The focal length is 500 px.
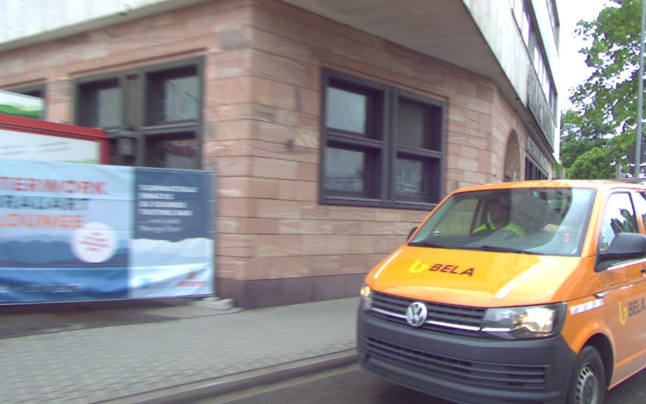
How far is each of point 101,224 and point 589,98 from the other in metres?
21.2

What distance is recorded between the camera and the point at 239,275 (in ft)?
23.9

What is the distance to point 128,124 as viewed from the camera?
8549mm

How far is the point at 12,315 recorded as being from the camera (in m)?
6.41

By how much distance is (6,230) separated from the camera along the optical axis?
247 inches

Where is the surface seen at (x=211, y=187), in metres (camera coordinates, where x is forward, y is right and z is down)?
(7.44, -1.67, -0.20)

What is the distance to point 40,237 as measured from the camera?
645 centimetres

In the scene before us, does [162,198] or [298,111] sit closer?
[162,198]

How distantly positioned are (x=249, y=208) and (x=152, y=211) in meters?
1.37

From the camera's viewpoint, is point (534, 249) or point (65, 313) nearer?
point (534, 249)

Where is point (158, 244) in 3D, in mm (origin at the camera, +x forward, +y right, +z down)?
(7061, -2344, 576)

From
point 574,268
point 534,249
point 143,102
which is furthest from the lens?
point 143,102

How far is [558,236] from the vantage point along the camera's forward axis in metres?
3.94

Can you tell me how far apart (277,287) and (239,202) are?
4.56 ft

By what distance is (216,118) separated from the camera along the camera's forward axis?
25.0 ft

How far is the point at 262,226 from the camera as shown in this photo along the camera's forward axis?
741cm

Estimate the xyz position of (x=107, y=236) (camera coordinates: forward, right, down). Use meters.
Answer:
(6.81, -2.96, 0.46)

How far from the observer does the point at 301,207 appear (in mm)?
7894

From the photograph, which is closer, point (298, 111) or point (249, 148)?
point (249, 148)

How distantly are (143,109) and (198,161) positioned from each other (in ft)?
5.03

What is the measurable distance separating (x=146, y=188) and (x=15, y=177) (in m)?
1.59

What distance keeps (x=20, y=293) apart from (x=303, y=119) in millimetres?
4586

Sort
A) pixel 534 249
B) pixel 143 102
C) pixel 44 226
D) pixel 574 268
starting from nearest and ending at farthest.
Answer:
pixel 574 268 → pixel 534 249 → pixel 44 226 → pixel 143 102
